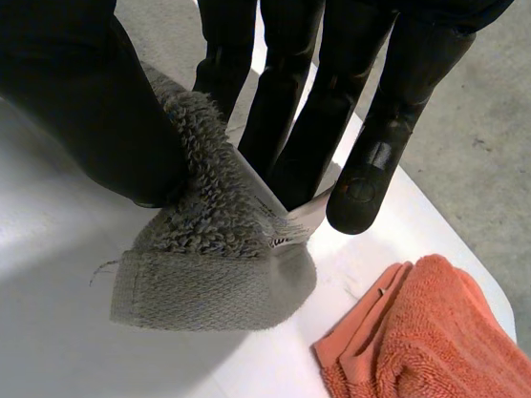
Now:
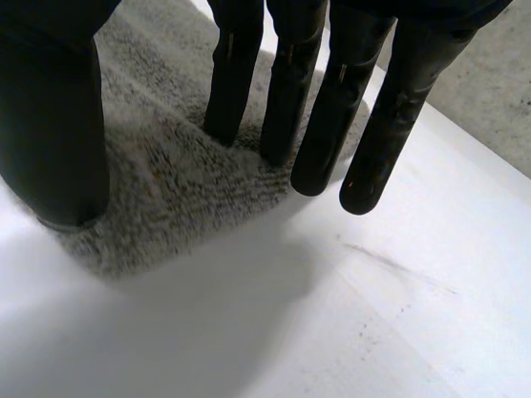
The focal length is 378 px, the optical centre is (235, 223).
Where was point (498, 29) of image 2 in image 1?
out of view
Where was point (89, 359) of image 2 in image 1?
out of view
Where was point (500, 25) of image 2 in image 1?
out of view
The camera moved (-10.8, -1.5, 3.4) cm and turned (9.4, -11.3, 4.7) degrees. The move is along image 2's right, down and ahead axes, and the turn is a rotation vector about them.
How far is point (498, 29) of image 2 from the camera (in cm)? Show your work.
Match in image 1: out of view, so can't triangulate
Estimated depth ~ 54.2 cm
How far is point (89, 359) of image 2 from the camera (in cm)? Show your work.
Match in image 1: out of view, so can't triangulate
Estimated depth ~ 11.0 cm
